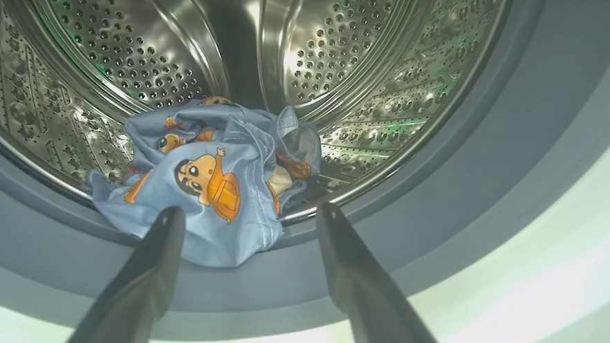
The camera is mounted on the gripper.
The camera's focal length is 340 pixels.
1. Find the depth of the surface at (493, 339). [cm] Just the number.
21.3
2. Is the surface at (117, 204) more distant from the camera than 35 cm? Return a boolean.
False
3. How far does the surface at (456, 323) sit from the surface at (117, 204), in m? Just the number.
0.219
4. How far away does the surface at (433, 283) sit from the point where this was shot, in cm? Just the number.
18.2
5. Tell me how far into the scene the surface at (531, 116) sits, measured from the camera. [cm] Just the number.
14.5
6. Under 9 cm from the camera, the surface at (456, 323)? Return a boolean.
False
